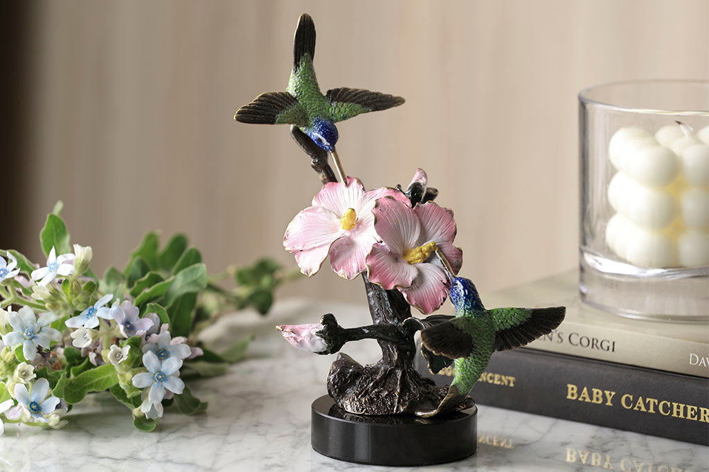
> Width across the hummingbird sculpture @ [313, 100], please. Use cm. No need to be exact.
7 centimetres
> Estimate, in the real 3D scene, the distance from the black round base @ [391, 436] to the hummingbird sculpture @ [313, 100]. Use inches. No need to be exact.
7 inches
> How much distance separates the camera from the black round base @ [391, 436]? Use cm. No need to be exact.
61 centimetres
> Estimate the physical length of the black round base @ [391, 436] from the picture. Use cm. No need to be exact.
8 centimetres
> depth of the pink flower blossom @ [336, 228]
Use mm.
598 millimetres
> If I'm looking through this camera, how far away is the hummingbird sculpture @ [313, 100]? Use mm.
620 millimetres
